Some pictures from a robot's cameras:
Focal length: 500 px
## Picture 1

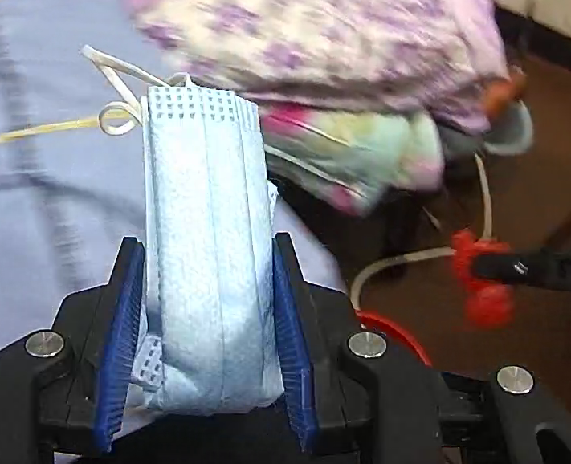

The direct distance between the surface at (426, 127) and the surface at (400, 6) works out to 15.1 cm.
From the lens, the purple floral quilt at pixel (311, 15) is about 54.0 cm away.
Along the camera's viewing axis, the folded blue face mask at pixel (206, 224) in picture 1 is 11.7 cm out.
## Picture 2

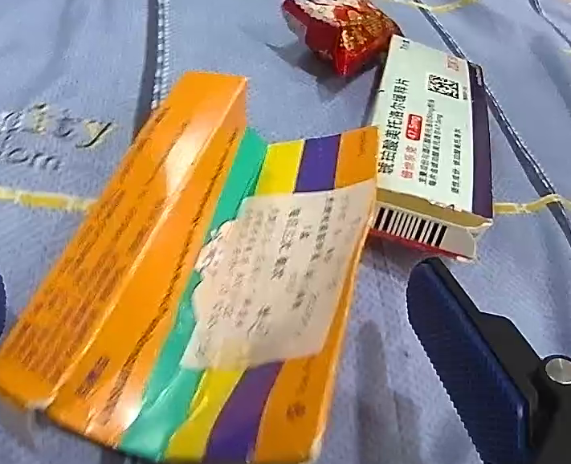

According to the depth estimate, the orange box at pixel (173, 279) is 11.8 cm from the camera.
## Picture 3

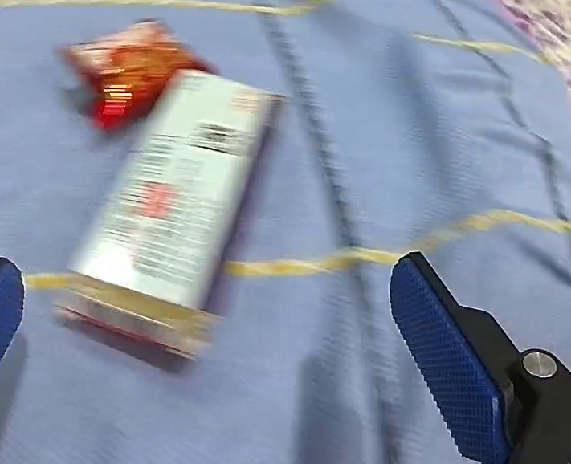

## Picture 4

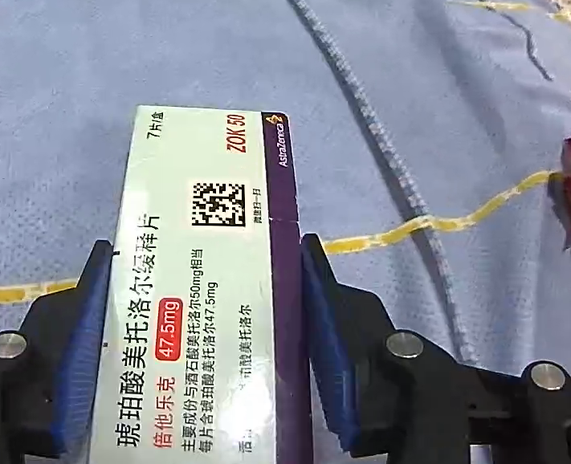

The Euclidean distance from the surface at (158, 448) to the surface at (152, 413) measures 0.8 cm.
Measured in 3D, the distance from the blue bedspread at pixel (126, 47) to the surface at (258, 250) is 11.3 cm.
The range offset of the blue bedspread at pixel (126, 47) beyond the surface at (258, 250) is 6.1 cm.
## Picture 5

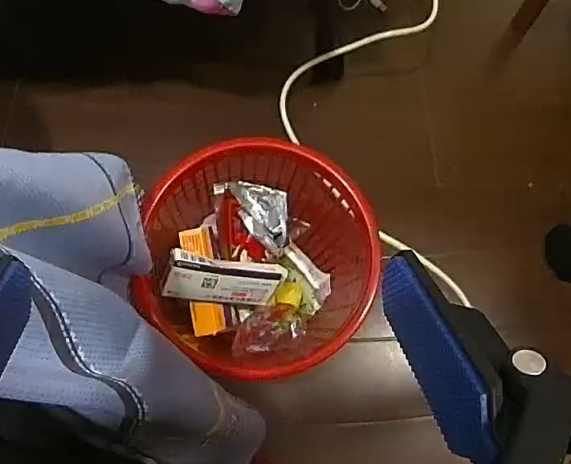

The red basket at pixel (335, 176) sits 43.5 cm from the camera.
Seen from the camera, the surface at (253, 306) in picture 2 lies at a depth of 11.6 cm.
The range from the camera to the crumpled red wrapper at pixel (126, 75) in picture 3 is 17.6 cm.
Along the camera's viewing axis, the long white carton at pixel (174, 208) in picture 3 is 15.3 cm out.
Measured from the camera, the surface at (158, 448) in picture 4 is 9.0 cm away.
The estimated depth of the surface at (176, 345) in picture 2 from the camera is 11.4 cm.
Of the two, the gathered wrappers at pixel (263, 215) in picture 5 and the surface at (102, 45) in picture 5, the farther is the surface at (102, 45) in picture 5.
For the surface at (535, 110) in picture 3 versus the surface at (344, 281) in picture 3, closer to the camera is the surface at (344, 281) in picture 3.
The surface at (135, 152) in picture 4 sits 12.7 cm from the camera.
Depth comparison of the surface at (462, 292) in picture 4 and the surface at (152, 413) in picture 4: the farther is the surface at (462, 292) in picture 4.
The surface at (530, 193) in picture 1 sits 109.2 cm from the camera.
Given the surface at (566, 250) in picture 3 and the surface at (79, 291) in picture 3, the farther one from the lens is the surface at (566, 250) in picture 3.
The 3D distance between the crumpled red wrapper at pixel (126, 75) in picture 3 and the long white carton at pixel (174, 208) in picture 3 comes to 6.2 cm.
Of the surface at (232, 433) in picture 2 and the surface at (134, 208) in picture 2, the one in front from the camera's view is the surface at (232, 433) in picture 2.
